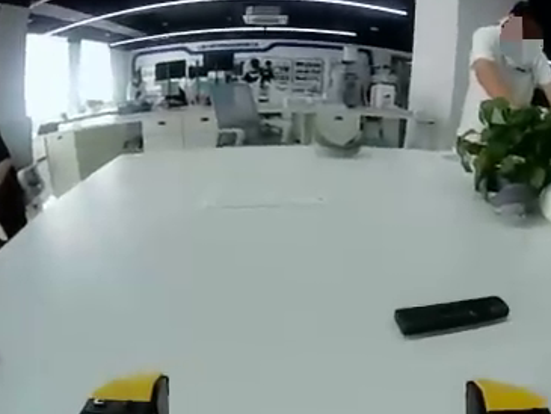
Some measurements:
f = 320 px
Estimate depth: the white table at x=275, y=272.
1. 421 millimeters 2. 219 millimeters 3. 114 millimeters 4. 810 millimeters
1.
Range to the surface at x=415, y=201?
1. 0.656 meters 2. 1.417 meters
1.
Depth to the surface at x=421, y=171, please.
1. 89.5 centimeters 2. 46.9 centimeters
1.
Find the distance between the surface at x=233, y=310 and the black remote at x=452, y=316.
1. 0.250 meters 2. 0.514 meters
1.
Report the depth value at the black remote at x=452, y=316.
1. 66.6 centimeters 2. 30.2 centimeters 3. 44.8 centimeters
2.
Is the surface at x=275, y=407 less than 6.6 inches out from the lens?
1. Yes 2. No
2.
